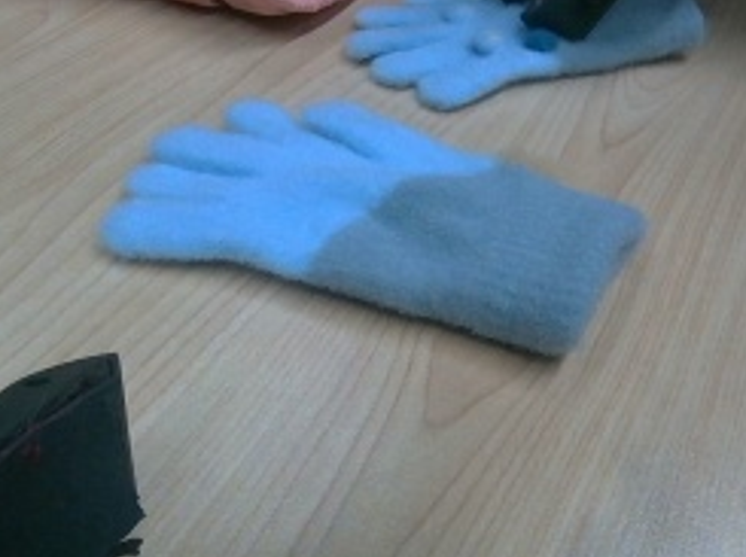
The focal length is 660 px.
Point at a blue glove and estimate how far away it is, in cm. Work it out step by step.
Pixel: (452, 47)
Edges: (348, 51), (686, 51)
Apparent span = 686 - 348 = 338 px
Real span ~ 13.1 cm
Distance = focal length * real span / apparent span = 660 * 13.1 / 338 = 25.6 cm
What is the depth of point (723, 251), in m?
0.18
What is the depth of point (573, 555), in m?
0.12
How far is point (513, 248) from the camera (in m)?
0.16
